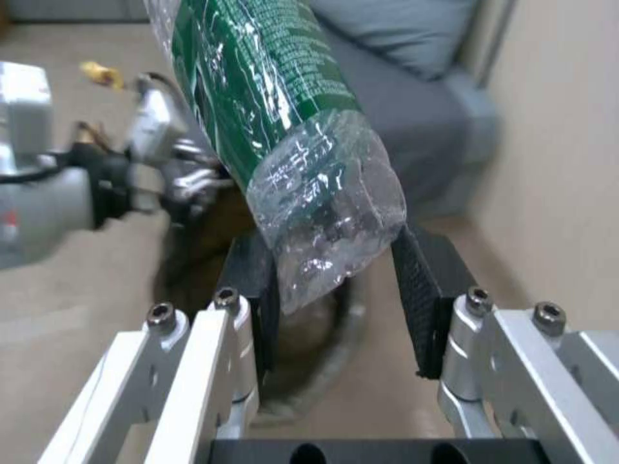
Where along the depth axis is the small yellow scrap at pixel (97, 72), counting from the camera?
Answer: Looks like 1.361 metres.
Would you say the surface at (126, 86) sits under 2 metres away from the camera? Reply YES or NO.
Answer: YES
